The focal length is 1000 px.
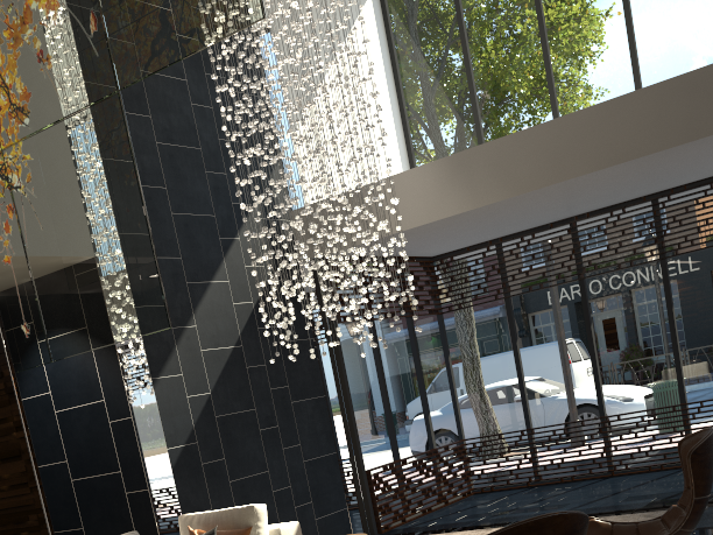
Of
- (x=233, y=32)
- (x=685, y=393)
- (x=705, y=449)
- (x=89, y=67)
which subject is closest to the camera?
(x=233, y=32)

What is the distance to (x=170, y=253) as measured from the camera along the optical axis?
334 inches

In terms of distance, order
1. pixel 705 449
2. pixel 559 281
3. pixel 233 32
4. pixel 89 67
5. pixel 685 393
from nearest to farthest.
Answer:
pixel 233 32 < pixel 89 67 < pixel 705 449 < pixel 685 393 < pixel 559 281

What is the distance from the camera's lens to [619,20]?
438 inches

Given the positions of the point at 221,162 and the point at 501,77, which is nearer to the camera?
the point at 221,162

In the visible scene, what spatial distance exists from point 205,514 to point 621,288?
6078mm

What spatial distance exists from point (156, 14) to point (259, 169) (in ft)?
21.0

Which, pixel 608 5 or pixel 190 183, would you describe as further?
pixel 608 5

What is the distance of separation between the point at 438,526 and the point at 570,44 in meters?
5.11

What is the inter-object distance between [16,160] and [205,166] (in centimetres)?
636

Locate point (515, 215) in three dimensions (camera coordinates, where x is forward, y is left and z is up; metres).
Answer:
(10.26, -1.53, 0.46)

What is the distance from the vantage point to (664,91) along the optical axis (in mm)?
8537

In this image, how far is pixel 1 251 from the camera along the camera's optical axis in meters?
2.87

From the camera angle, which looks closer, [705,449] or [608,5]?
[705,449]

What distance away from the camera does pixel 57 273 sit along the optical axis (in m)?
2.75

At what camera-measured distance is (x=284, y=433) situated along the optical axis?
915 cm

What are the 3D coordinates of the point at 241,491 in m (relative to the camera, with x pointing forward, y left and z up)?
(8.44, 0.98, -1.86)

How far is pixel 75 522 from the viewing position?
26.2 feet

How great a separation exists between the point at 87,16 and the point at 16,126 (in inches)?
14.2

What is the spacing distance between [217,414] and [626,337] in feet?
15.7

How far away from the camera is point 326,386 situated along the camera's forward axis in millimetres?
9893

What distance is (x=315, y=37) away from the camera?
26.3 ft

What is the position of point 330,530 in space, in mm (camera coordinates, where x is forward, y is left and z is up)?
(9370, 242, -2449)
